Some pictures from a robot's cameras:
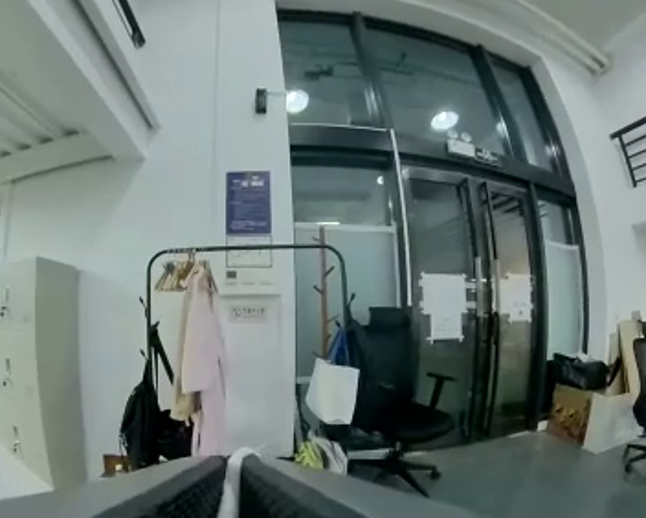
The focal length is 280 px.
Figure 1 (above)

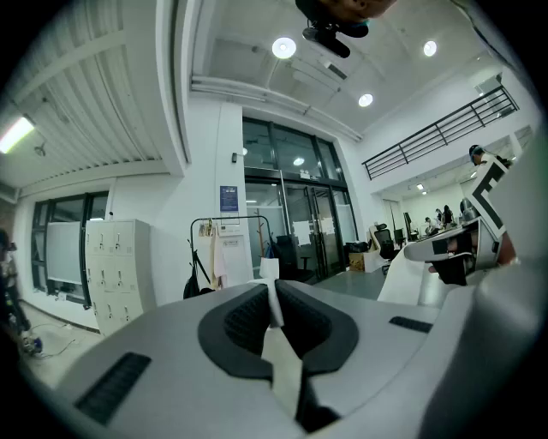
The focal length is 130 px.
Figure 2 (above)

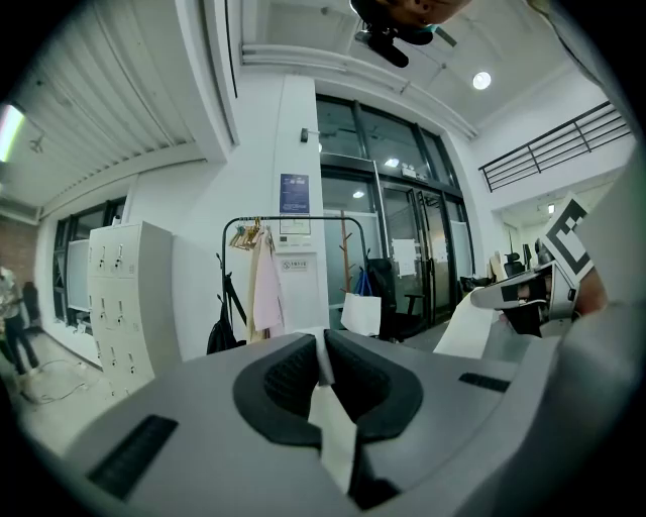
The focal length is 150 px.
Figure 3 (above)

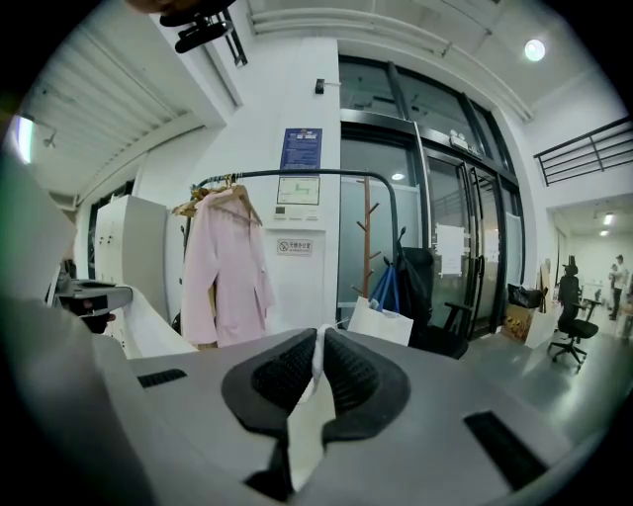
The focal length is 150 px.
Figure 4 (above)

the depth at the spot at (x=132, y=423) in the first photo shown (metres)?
1.04
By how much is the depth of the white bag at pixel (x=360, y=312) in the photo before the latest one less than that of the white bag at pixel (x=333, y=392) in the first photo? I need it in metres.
0.23
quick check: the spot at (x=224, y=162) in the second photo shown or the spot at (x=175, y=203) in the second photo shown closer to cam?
spot at (x=175, y=203) in the second photo shown
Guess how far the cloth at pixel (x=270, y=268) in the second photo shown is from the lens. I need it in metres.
1.65
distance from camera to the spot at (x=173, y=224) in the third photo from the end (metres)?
1.72
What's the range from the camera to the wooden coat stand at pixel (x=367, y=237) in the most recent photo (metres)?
0.92
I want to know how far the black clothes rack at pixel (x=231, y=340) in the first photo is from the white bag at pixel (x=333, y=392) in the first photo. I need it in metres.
0.80
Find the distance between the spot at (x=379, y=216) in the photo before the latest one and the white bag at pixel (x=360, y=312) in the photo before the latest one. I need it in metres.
1.59
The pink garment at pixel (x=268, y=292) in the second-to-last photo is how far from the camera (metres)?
0.78
